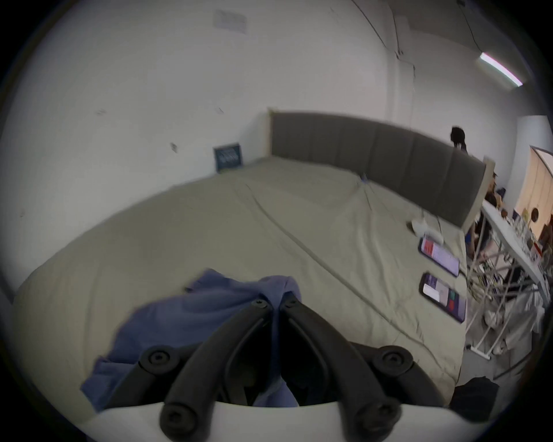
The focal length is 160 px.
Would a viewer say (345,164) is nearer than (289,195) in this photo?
No

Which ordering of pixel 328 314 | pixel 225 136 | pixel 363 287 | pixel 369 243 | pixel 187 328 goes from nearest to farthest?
pixel 187 328 < pixel 328 314 < pixel 363 287 < pixel 369 243 < pixel 225 136

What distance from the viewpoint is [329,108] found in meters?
1.367

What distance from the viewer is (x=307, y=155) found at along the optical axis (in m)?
0.799

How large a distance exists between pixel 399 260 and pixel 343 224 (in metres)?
0.175

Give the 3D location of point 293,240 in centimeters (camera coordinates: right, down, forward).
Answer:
(3.9, 4.3, 37.1)

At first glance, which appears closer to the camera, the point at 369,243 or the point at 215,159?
the point at 369,243

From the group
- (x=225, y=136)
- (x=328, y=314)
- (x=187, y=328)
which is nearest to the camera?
(x=187, y=328)

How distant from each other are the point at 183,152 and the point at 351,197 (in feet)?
2.639

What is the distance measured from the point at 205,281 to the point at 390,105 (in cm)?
474.8

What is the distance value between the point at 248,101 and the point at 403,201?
3.216ft

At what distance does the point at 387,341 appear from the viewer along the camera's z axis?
179mm

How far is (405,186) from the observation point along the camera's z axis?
1.652 feet

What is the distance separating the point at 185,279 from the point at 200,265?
1.74 inches

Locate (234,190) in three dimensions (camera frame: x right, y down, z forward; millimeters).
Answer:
(-159, -115, 593)

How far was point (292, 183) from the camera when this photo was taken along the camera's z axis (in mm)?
616

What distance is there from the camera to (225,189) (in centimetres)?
60.6

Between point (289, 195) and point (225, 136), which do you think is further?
point (225, 136)

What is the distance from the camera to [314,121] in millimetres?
688

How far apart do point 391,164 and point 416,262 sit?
403 millimetres

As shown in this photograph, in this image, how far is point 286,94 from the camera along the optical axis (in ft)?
3.177

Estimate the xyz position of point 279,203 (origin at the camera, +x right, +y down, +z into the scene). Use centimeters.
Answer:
(0.9, -5.6, 50.2)

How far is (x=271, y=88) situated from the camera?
0.863 meters
